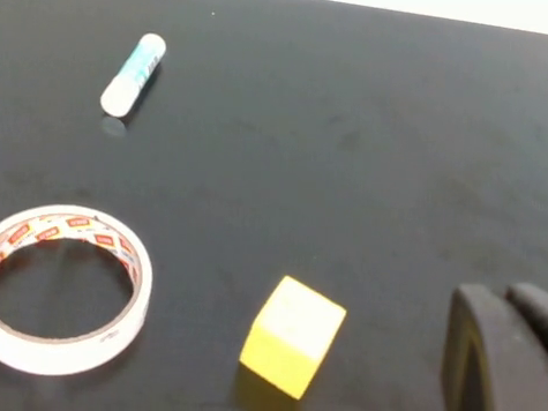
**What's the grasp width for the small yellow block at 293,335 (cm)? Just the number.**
3.7

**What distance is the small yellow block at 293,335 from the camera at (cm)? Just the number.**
33.6

